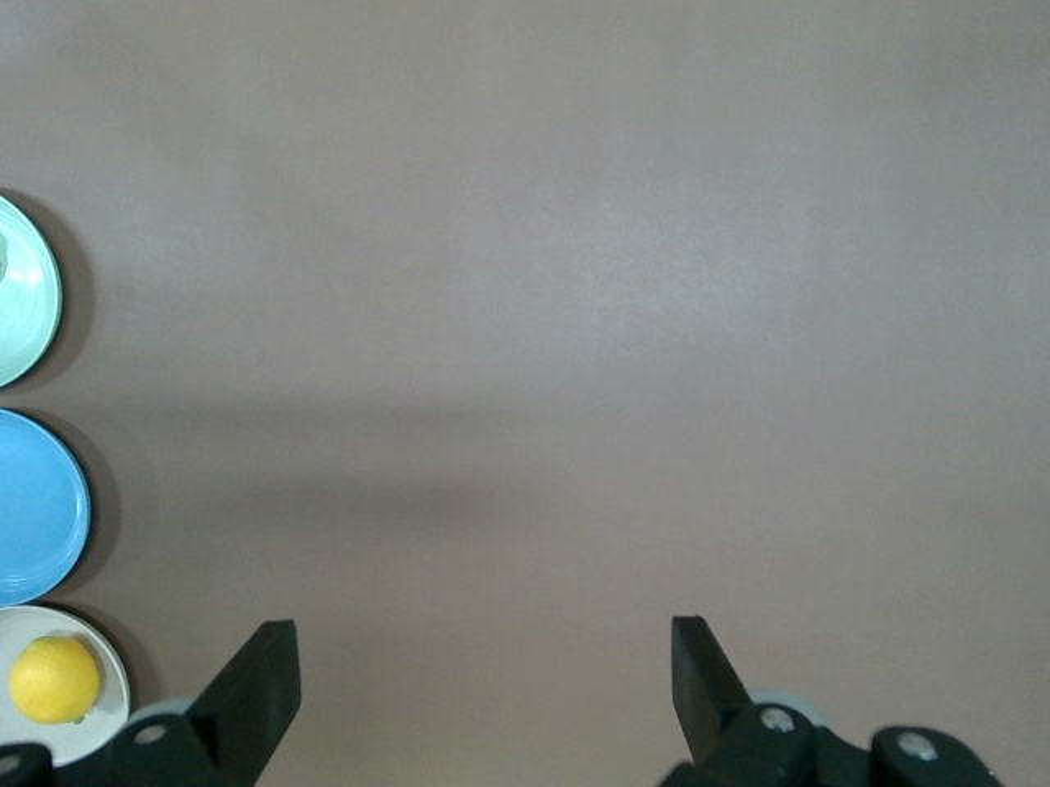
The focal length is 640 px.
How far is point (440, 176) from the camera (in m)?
0.58
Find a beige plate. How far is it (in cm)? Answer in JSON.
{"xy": [114, 664], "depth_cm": 61.4}
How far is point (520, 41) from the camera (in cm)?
56.8
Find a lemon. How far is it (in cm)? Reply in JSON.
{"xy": [53, 679], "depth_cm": 58.4}
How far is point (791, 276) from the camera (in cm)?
58.3
